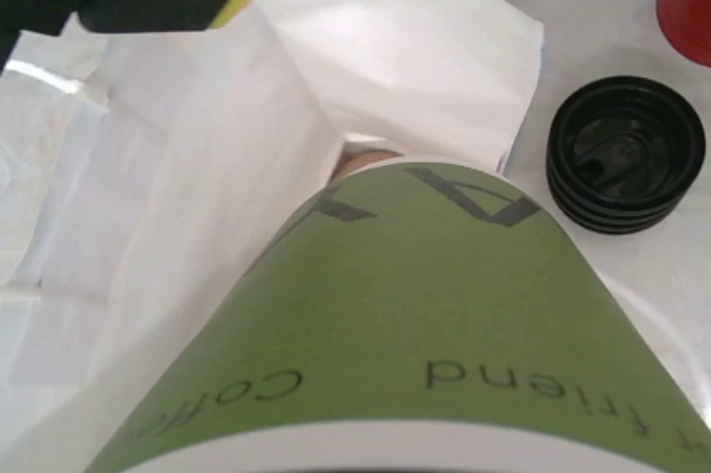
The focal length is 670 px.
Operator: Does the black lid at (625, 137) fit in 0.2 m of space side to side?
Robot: yes
